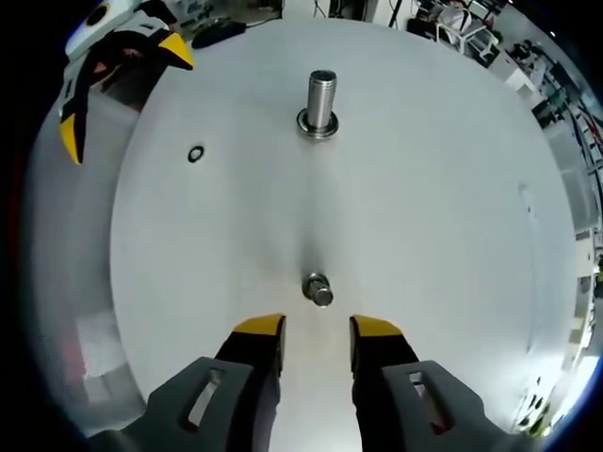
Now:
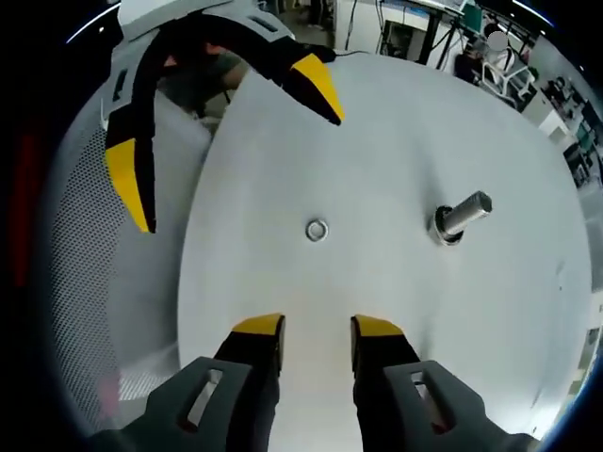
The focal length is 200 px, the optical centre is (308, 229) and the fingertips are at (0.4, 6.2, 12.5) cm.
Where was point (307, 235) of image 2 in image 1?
[189, 158]
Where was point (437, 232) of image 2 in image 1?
[306, 130]
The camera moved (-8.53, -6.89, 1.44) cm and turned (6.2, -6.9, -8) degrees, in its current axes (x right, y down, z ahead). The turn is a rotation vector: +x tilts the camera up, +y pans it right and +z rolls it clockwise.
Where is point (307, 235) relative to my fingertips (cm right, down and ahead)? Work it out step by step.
In image 1: (189, 158)
Lens distortion: too large to triangulate
Estimated depth ≈ 16.8 cm
Right of the camera = (x - centre x) × depth / focal length = (307 - 308) × 16.8 / 200 = -0.1 cm
Down from the camera = (y - centre y) × depth / focal length = (235 - 229) × 16.8 / 200 = 0.5 cm
From the fingertips = (right, down, depth) - fingertips = (-0.1, 0.5, 16.8) - (0.4, 6.2, 12.5) = (-0.5, -5.7, 4.3) cm
If I closed now, would that point be between the fingertips? no
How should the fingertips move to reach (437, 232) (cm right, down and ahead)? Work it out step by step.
In image 1: (306, 130)
Lens distortion: too large to triangulate
Estimated depth ≈ 14.7 cm
Right of the camera ≈ 11.1 cm
Down from the camera ≈ 0.2 cm
From the fingertips = (right, down, depth) - fingertips = (11.1, 0.2, 14.7) - (0.4, 6.2, 12.5) = (10.7, -6.0, 2.2) cm
If I closed now, would that point be between the fingertips? no
